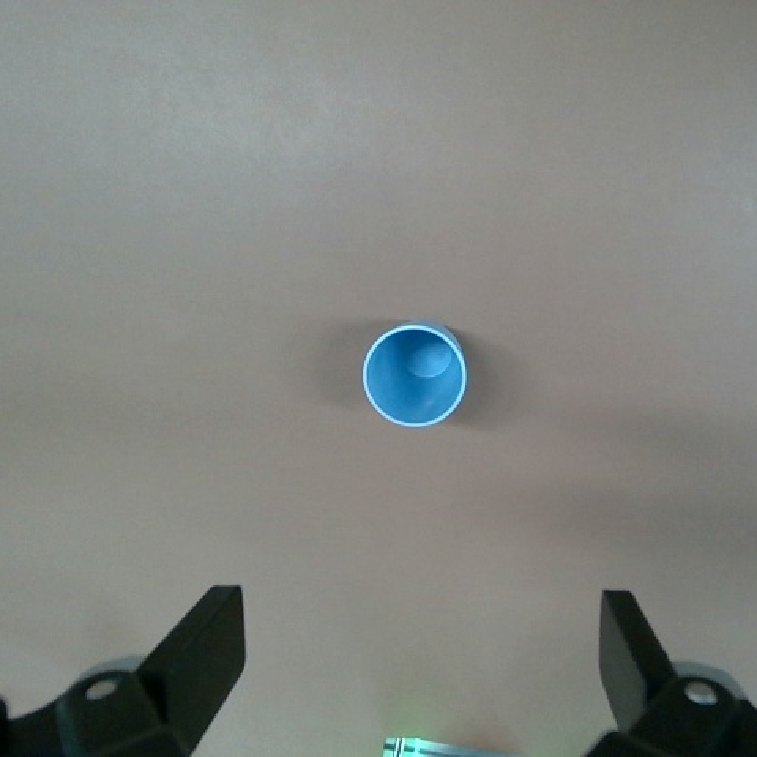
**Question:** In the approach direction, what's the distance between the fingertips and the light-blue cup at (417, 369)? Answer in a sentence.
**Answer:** Ignoring sideways offset, the light-blue cup at (417, 369) is ahead of the fingertips along the approach axis by 0.406 meters.

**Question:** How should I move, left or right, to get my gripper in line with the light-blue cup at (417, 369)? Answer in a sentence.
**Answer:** Relative to the gripper, the light-blue cup at (417, 369) is on the left.

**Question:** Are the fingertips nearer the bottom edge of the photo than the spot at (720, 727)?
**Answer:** No.

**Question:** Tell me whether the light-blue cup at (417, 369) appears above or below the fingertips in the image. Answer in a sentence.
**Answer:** The light-blue cup at (417, 369) appears above the fingertips in the image.

